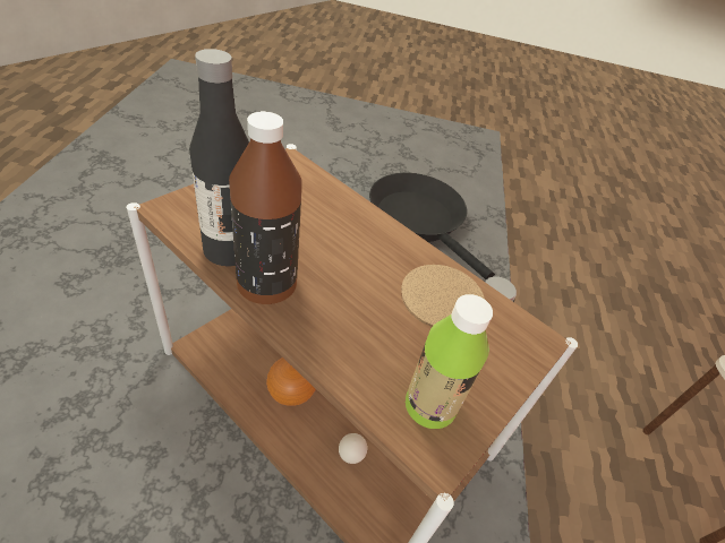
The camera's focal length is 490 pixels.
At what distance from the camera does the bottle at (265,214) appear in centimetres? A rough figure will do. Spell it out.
Forty-five centimetres

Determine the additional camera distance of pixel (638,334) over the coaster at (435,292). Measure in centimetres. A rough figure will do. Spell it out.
One hundred fifty-three centimetres

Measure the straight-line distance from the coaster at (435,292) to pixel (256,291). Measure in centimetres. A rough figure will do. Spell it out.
Twenty-one centimetres

